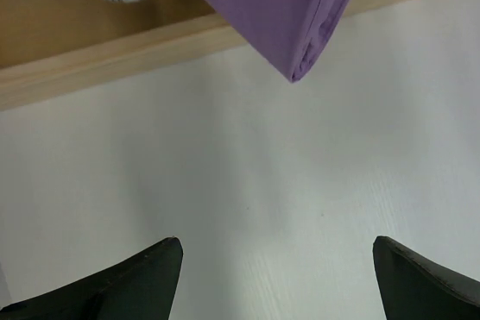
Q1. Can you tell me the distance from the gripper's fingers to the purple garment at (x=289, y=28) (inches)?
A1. 6.0 in in a straight line.

